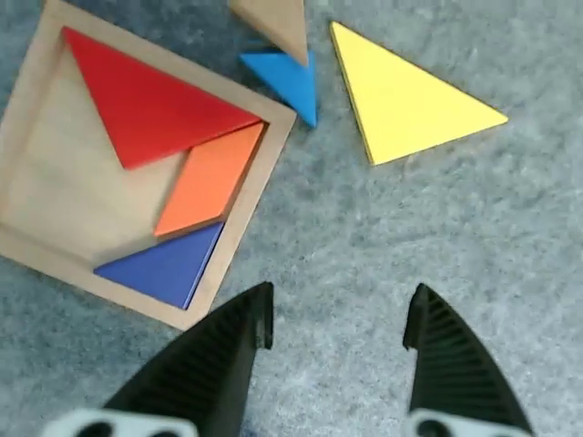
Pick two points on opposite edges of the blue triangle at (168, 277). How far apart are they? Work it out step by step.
Physical size ≈ 3.3 cm
Opposite edges: (157, 245), (180, 308)
Apparent size = √((180 - 157)² + (308 - 245)²) = 67 px
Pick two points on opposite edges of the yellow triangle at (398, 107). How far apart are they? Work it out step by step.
Physical size ≈ 4.8 cm
Opposite edges: (370, 159), (420, 69)
Apparent size = √((420 - 370)² + (159 - 69)²) = 103 px
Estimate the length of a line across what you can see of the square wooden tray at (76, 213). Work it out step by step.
Physical size ≈ 11.9 cm
Opposite edges: (69, 283), (174, 54)
Apparent size = √((174 - 69)² + (283 - 54)²) = 252 px
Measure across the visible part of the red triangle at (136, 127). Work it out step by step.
Physical size ≈ 4.6 cm
Opposite edges: (120, 162), (162, 72)
Apparent size = √((162 - 120)² + (162 - 72)²) = 99 px
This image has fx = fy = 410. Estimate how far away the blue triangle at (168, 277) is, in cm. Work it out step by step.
Depth = focal length · physical size / apparent size = 410 · 3.3 / 67 = 20.2 cm
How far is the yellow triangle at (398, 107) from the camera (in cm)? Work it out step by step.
Depth = focal length · physical size / apparent size = 410 · 4.8 / 103 = 19.1 cm
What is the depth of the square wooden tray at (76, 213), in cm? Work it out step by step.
Depth = focal length · physical size / apparent size = 410 · 11.9 / 252 = 19.4 cm
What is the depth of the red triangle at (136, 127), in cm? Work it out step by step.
Depth = focal length · physical size / apparent size = 410 · 4.6 / 99 = 19.1 cm
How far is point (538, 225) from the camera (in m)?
0.217
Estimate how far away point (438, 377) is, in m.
0.088
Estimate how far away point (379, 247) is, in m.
0.214
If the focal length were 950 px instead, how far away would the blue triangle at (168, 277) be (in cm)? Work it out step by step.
Depth = focal length · physical size / apparent size = 950 · 3.3 / 67 = 46.8 cm
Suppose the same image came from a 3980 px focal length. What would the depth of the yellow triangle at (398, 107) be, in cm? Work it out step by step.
Depth = focal length · physical size / apparent size = 3980 · 4.8 / 103 = 185.5 cm
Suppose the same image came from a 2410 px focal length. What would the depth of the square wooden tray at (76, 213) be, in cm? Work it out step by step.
Depth = focal length · physical size / apparent size = 2410 · 11.9 / 252 = 113.8 cm
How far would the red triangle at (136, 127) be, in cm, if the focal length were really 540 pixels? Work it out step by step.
Depth = focal length · physical size / apparent size = 540 · 4.6 / 99 = 25.1 cm
